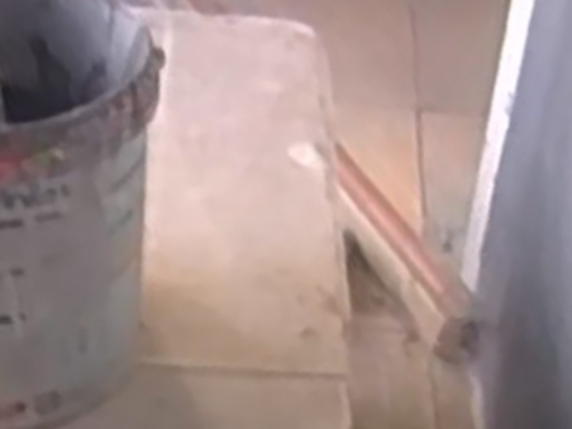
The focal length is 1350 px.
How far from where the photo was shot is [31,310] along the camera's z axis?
690mm

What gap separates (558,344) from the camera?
1.085m

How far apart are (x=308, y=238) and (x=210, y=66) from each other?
261 mm

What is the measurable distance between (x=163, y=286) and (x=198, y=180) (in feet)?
0.371

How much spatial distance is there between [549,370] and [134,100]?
1.830 feet

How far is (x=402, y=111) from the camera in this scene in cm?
185.5

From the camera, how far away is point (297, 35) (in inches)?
46.34

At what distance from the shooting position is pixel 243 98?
109.5cm

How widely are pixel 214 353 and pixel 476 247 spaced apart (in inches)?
26.06

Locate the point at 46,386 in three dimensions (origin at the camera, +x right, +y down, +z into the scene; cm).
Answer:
(-13.0, 9.3, 73.5)

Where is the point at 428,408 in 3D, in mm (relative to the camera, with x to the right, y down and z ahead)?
(149, 203, 1410)

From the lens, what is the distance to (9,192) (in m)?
0.646

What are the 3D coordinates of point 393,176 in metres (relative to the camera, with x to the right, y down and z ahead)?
(0.141, -0.050, 1.765)

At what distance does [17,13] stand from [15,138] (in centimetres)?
17.6

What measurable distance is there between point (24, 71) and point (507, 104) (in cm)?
65.3

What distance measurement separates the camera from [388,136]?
1839 mm

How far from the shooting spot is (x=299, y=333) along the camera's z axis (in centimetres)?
83.7

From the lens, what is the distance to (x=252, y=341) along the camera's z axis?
83.3 centimetres
